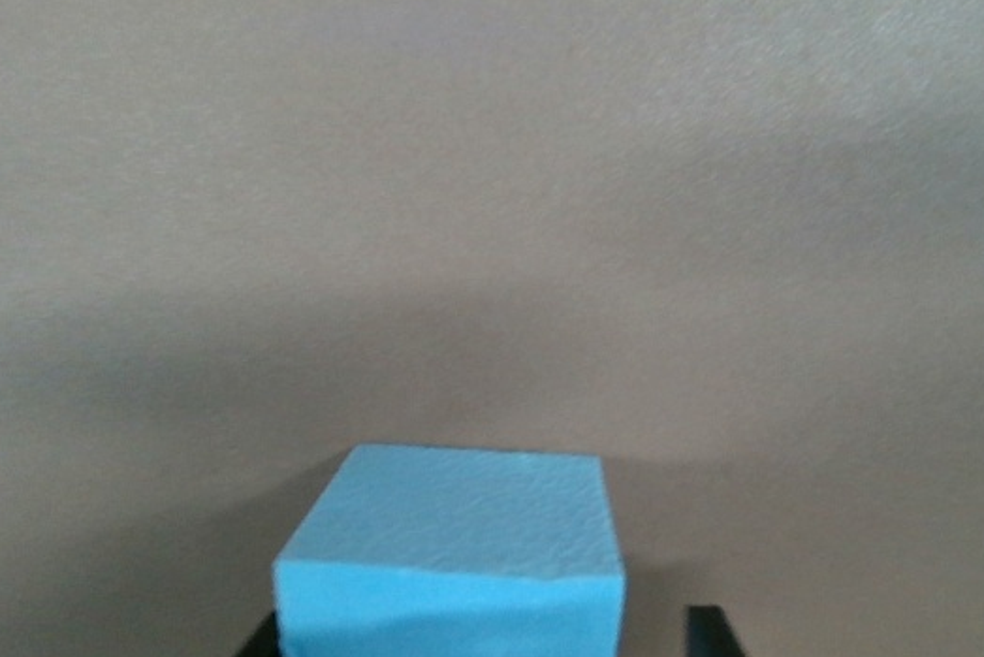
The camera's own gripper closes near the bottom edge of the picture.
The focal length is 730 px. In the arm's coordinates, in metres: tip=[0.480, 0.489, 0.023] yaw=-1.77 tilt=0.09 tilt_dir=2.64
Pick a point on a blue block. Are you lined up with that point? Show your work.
Blue block: at (450, 635)
Going straight down, the gripper lands at: (498, 629)
Gap right in the image: about -0.004 m
Gap up in the image: about 0.022 m
Image right, in the arm's axes = (cos(yaw), sin(yaw)) = (cos(-1.77), sin(-1.77)) = (-0.198, -0.980)
Image up, in the arm's axes = (-sin(yaw), cos(yaw)) = (0.980, -0.198)
Move = gap right * image right + gap up * image up = -0.004 * (-0.198, -0.980) + 0.022 * (0.980, -0.198) = (0.022, 0.000) m
Goal = tip + move = (0.480, 0.489) + (0.022, 0.000) = (0.502, 0.489) m
Distance to move = sqrt(0.022^2 + 0.000^2) = 0.022 m
Lined up (within 0.02 m)? 0.022 >= 0.02, so no
